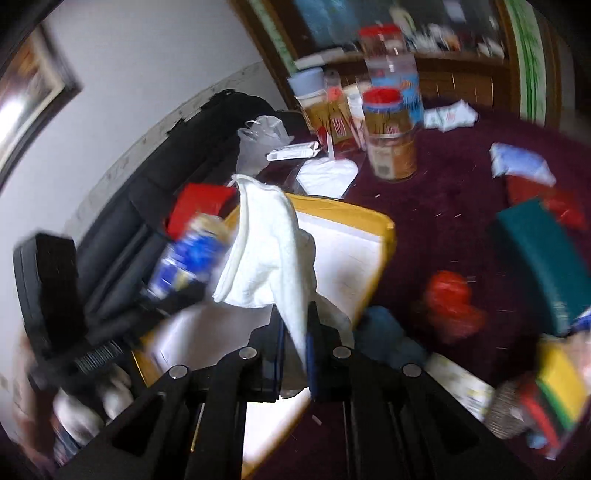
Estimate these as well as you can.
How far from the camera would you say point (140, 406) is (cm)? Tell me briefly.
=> The depth of point (140, 406) is 4.2 centimetres.
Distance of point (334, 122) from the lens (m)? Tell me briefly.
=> Point (334, 122) has a depth from the camera of 0.346 metres.
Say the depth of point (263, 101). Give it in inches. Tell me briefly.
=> The estimated depth of point (263, 101) from the camera is 50.6 inches.
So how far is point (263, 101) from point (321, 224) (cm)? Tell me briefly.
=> Point (263, 101) and point (321, 224) are 140.3 centimetres apart.
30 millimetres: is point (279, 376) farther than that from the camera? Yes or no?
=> yes
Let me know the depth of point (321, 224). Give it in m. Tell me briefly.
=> Point (321, 224) sits 0.285 metres from the camera.
